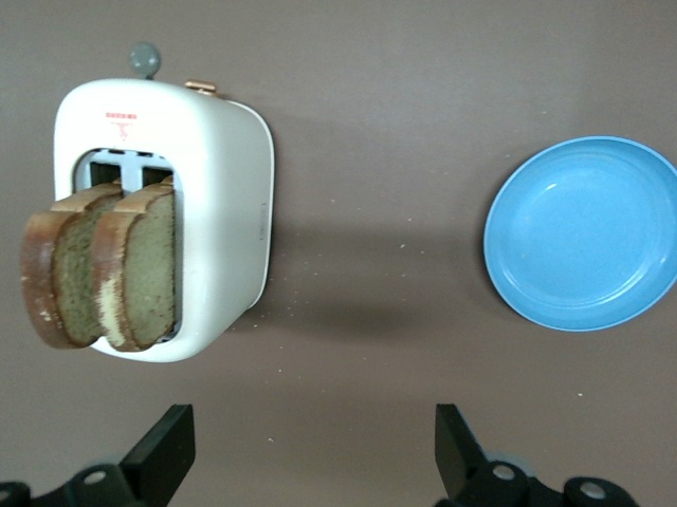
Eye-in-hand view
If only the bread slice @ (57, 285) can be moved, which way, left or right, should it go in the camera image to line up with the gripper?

right

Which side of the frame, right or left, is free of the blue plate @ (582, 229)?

left

